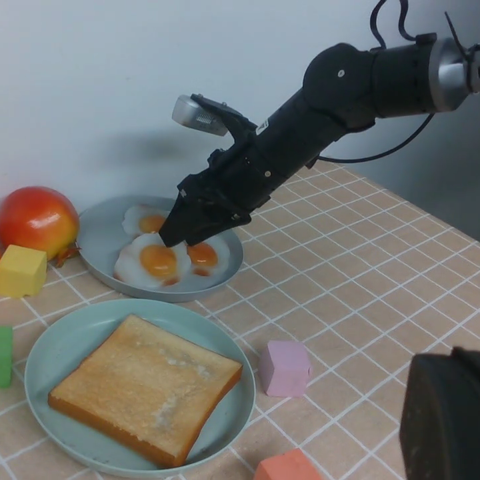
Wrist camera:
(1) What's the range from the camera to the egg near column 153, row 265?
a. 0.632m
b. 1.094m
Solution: a
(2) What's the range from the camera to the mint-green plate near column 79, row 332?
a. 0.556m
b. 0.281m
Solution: a
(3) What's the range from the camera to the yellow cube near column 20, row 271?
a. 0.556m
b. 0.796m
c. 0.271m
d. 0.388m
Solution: a
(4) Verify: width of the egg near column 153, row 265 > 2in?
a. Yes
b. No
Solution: a
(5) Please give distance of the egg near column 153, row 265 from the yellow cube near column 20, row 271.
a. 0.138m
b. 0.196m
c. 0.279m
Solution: a
